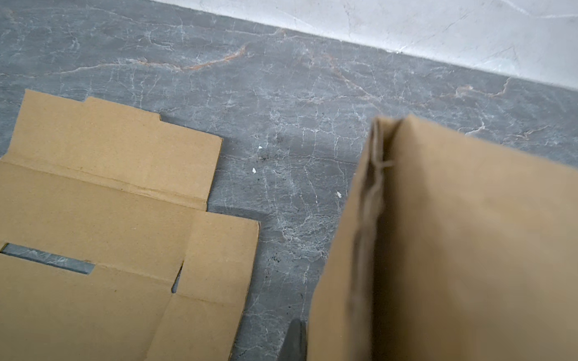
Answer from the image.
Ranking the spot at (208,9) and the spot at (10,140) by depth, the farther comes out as the spot at (208,9).
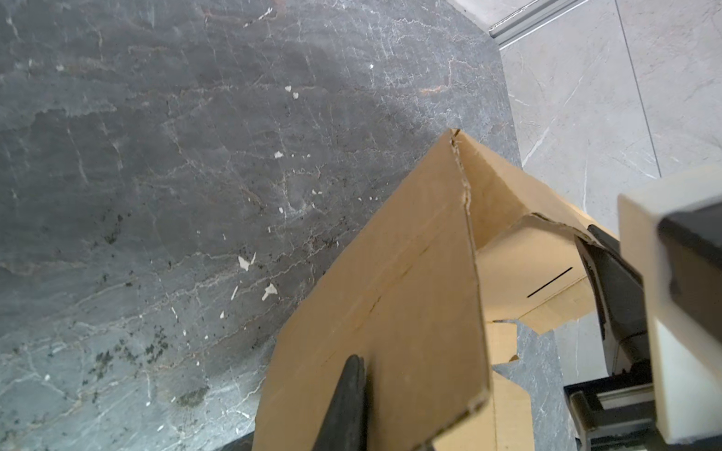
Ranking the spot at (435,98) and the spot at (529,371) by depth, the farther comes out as the spot at (529,371).
